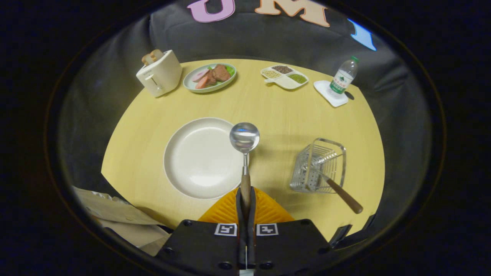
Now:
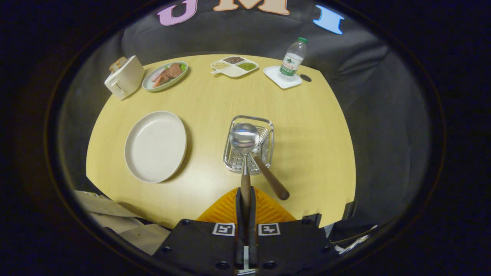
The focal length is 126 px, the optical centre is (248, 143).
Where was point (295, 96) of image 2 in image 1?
[343, 115]
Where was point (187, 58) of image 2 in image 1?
[230, 61]
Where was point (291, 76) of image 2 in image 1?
[340, 94]
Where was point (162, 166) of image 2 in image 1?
[212, 179]
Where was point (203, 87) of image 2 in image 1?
[257, 96]
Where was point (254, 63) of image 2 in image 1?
[303, 76]
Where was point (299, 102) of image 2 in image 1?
[347, 121]
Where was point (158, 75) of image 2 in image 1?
[201, 75]
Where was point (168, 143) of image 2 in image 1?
[222, 153]
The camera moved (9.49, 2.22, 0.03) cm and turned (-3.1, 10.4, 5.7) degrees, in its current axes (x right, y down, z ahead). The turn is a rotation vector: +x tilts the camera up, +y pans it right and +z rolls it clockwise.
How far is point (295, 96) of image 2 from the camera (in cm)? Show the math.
In image 1: (343, 115)
Lens distortion: too large to triangulate
Depth by eye ≈ 39.5 cm
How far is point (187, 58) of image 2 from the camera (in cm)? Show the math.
In image 1: (230, 61)
Lens distortion: too large to triangulate
Depth by eye ≈ 46.5 cm
